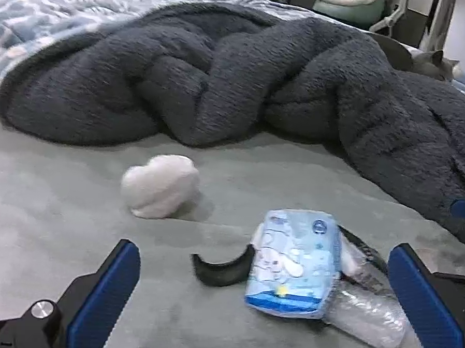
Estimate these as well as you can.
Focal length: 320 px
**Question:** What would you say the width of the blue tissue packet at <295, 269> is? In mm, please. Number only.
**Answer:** 61

